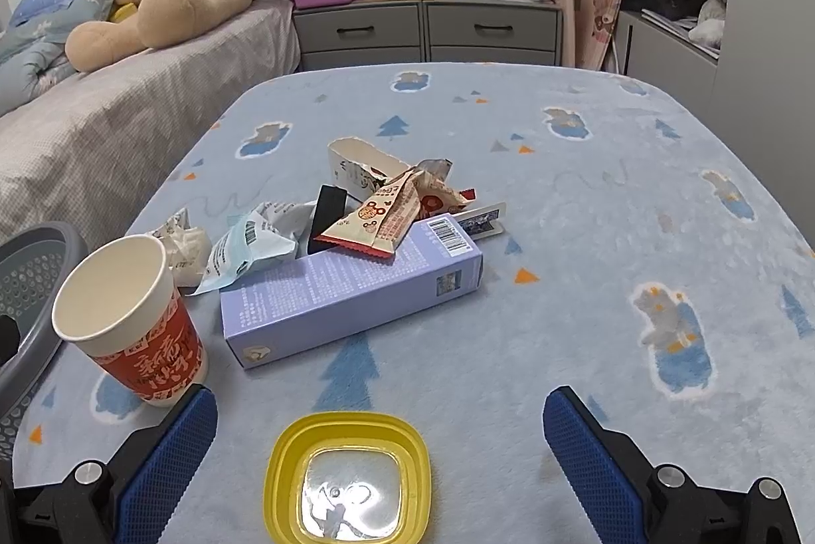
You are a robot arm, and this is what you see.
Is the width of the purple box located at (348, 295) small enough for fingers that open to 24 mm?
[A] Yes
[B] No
B
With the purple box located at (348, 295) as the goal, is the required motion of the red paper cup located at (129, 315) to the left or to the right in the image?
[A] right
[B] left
A
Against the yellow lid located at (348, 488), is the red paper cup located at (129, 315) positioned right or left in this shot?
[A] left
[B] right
A
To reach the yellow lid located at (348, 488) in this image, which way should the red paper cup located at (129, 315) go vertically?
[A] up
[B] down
B
